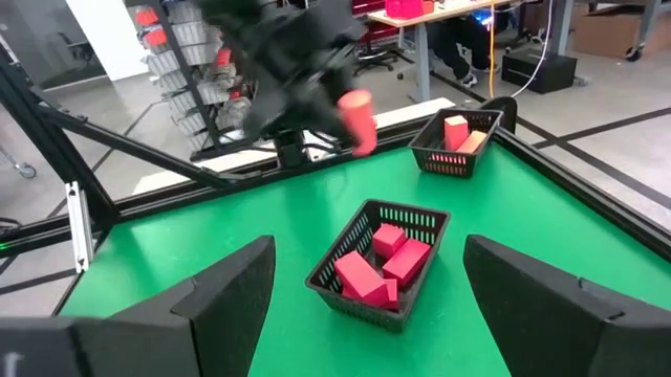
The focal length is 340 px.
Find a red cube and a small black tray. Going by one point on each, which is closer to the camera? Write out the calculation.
Red cube: pixel (360, 278), depth ≈ 34.9 cm
Small black tray: pixel (438, 161), depth ≈ 53.3 cm
Comparison: 34.9 < 53.3
Closer to the camera: red cube
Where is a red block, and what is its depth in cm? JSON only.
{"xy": [402, 267], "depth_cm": 38.8}
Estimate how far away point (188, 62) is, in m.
2.42
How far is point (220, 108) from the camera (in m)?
2.88
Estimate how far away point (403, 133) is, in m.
0.67
